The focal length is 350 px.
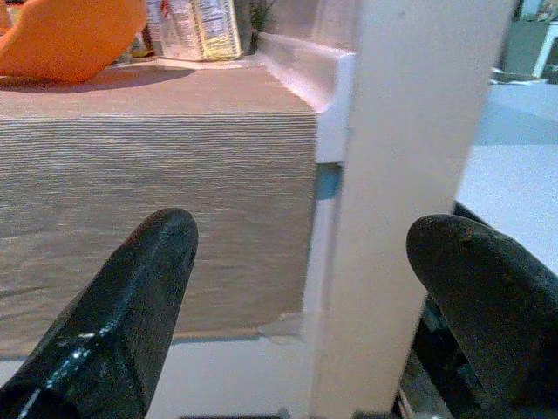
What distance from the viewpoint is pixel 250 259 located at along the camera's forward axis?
0.895ft

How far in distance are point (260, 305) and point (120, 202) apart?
146 millimetres

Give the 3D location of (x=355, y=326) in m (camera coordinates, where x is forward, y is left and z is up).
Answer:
(0.327, -0.072, -0.112)

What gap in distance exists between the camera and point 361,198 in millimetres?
257

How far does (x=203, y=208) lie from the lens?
0.788 ft

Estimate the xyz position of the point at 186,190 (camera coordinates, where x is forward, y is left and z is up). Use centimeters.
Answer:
(23.1, 6.0, 1.0)

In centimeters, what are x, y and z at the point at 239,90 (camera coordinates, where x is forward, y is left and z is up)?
(27.5, 3.0, 9.0)

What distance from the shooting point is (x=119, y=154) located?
213mm

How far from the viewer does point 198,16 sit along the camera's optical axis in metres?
0.483

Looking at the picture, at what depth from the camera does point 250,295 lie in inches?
11.66

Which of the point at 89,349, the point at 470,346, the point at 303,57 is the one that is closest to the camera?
the point at 89,349

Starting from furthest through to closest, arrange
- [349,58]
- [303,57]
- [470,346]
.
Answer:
[303,57] > [349,58] > [470,346]

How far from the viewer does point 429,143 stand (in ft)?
0.797

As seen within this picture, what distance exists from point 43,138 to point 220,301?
6.86 inches

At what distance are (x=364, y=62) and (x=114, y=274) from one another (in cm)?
19.4

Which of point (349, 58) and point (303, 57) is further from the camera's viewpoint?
point (303, 57)

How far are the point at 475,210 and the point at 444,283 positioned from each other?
0.711 feet

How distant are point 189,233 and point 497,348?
0.249 feet

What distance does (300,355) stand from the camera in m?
0.353

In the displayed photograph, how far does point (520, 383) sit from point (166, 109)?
21.3 cm

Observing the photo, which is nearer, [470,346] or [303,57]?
[470,346]

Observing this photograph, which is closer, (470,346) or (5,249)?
(470,346)

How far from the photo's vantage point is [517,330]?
6.5cm
